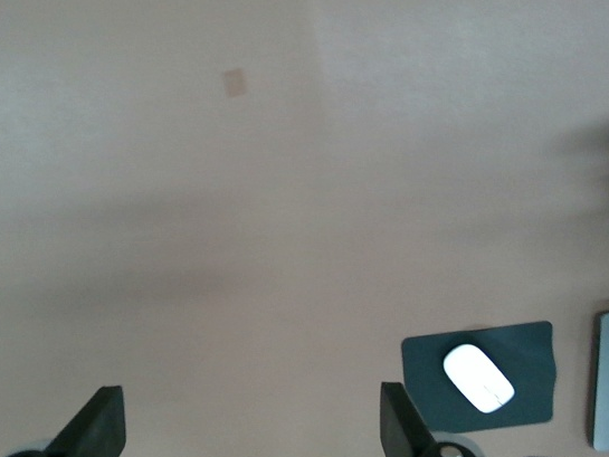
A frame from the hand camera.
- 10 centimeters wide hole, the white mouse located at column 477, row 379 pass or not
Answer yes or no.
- yes
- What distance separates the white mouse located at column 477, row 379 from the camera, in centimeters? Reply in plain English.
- That's 57.4 centimeters.
